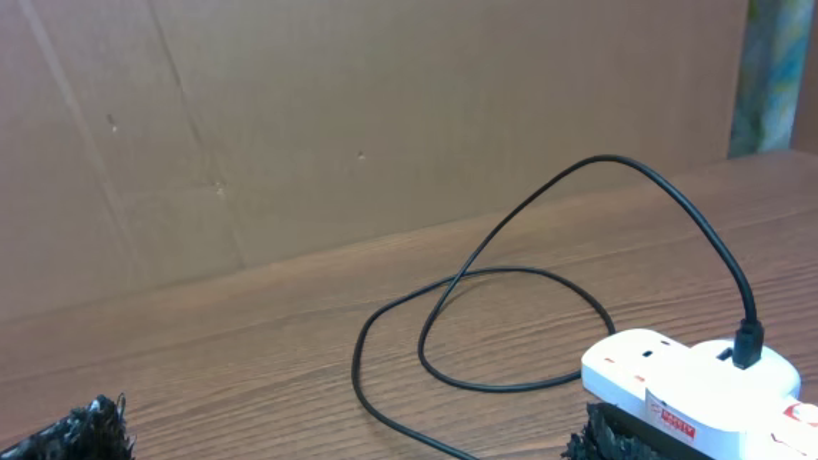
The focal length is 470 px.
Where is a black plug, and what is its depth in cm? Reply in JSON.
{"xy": [751, 335], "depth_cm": 23.4}
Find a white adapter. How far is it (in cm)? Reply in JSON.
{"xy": [725, 407], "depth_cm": 22.6}
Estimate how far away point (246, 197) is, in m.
0.623
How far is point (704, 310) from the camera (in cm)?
37.2
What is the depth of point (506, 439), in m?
0.306
